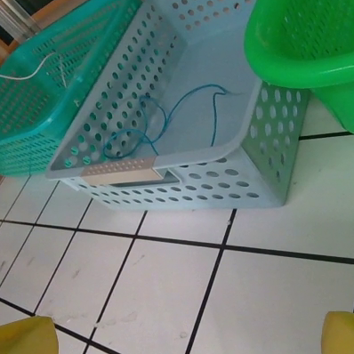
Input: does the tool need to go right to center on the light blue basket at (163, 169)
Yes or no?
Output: no
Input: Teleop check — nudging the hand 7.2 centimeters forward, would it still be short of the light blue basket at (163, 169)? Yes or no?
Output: yes
